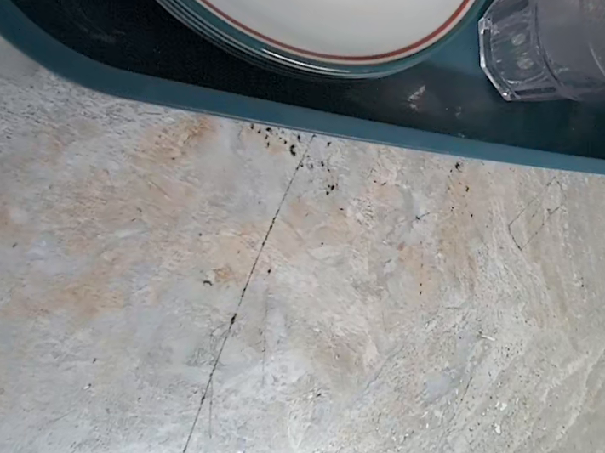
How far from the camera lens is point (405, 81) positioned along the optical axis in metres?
0.31

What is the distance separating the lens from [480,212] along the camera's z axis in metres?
0.33

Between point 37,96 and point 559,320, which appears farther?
point 559,320

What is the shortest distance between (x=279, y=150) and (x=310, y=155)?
1.5 cm

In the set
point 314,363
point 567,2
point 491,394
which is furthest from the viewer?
point 491,394

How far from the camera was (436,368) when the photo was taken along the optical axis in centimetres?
32.5

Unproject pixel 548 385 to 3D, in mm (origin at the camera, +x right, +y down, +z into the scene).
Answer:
(161, 100, 358)

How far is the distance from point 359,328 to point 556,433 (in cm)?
16.7

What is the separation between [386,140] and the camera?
22.6 centimetres

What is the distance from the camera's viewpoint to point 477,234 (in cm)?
33.4

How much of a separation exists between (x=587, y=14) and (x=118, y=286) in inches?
9.13

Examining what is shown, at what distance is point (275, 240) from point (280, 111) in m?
0.09

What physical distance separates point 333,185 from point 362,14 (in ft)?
0.27

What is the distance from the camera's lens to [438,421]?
326 mm

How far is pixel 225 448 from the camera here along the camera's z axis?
28.4 centimetres

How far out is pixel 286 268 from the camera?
291mm

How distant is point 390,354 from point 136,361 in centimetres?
12.0

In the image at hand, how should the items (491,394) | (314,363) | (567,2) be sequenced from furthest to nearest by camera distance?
1. (491,394)
2. (314,363)
3. (567,2)

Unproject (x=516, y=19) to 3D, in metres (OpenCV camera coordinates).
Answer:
(0.116, -0.106, 0.291)

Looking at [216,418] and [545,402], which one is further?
[545,402]

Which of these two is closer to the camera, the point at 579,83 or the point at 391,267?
the point at 579,83

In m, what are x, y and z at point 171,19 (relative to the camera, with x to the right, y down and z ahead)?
(-0.051, -0.082, 0.262)

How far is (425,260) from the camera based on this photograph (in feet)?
1.05
